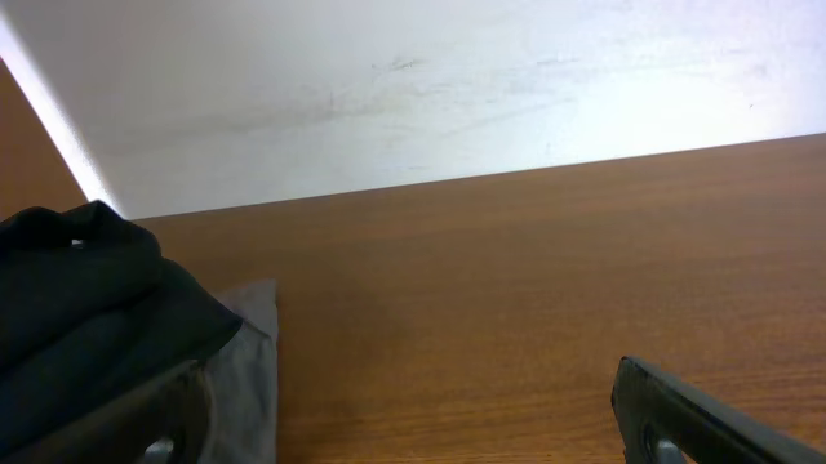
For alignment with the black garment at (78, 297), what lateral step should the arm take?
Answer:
Just about 167mm to the left.
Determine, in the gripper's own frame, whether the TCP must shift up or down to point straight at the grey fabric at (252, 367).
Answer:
Move the gripper down.
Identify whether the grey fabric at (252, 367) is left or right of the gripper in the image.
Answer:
I'd say left.
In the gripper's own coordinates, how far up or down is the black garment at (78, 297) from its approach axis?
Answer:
The gripper should go 47mm down.
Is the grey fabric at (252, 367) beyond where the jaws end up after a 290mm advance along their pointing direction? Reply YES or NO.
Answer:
NO
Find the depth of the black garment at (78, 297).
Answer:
That's 206mm.
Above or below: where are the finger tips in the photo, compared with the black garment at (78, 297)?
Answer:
In the photo, the finger tips are below the black garment at (78, 297).
